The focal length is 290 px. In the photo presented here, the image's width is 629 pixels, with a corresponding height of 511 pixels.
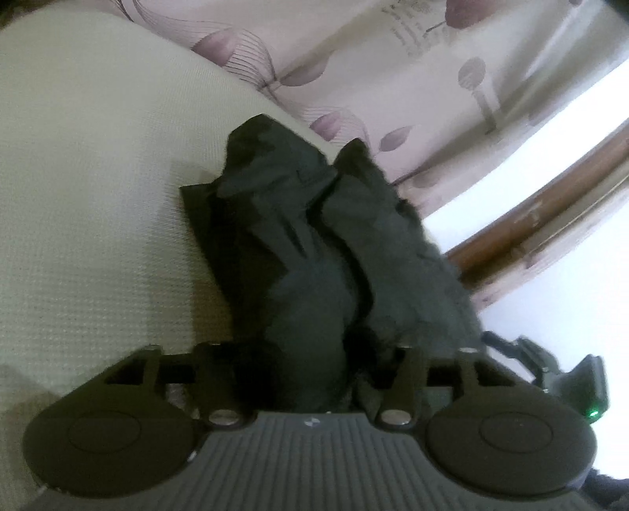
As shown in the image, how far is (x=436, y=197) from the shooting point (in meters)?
0.83

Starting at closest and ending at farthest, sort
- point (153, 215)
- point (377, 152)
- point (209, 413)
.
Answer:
point (209, 413)
point (153, 215)
point (377, 152)

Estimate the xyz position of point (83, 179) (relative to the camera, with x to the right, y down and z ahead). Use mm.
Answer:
(-143, -52, 132)

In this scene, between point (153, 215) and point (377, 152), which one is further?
point (377, 152)

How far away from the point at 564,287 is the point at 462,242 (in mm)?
1041

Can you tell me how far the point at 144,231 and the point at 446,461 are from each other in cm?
18.2

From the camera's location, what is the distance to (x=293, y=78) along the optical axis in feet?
1.31

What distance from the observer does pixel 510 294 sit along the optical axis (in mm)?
1694

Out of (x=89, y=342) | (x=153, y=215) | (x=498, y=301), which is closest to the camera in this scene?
(x=89, y=342)

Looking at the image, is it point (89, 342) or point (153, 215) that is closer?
point (89, 342)

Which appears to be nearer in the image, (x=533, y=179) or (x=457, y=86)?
(x=457, y=86)

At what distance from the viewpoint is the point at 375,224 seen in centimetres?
20.5

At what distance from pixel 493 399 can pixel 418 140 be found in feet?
2.21

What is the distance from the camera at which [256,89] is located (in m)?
0.41

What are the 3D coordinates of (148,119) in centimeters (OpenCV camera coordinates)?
(-14.3, -12.3, 19.8)

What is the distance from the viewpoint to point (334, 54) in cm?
36.7

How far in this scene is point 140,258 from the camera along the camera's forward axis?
0.15 m

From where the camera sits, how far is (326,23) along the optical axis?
0.33m

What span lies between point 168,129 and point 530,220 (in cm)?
156.7

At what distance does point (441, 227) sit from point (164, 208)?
1.06 m

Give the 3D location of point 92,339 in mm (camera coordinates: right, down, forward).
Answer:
(-105, 36, 105)

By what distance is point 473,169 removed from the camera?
71.3cm

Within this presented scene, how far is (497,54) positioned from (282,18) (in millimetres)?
422
